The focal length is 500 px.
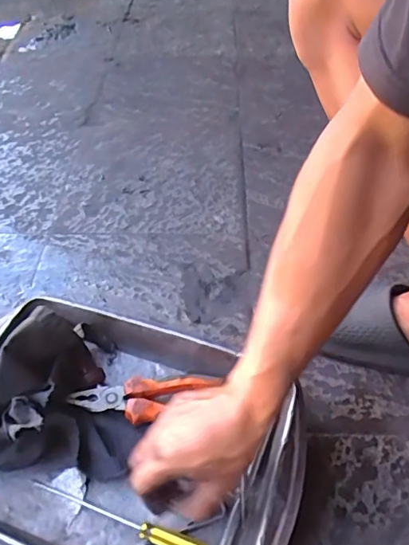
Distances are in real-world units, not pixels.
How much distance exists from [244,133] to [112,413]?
22.74 inches

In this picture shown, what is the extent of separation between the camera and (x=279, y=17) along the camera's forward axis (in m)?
1.210

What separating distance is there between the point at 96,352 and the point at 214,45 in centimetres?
84.3

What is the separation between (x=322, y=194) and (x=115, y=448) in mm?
328

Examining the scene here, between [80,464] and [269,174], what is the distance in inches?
20.86

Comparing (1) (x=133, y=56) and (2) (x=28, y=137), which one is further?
(1) (x=133, y=56)

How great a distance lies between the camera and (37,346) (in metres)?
0.497

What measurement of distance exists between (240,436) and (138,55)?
0.948 m

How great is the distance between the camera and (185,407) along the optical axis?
446 millimetres

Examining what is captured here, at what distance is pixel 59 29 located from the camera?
121.3 centimetres

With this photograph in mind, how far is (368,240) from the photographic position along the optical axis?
37.8 cm

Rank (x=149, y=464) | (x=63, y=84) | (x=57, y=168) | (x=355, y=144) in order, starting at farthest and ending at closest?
(x=63, y=84), (x=57, y=168), (x=149, y=464), (x=355, y=144)

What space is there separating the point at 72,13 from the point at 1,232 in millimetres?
852

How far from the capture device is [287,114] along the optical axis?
37.13 inches

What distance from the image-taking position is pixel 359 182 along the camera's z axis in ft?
1.185

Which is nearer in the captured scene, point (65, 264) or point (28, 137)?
point (65, 264)

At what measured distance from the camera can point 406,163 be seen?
356mm

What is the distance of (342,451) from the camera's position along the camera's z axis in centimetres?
52.4

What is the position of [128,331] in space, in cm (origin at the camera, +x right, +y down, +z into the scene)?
(-8.7, 6.7, 57.6)

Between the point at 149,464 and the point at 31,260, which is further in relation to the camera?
the point at 31,260

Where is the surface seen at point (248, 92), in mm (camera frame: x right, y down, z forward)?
(89, -365, 990)

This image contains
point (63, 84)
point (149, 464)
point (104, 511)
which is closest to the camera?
point (149, 464)

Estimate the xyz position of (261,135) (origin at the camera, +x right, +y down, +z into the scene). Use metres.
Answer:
(0.104, -0.252, 0.900)
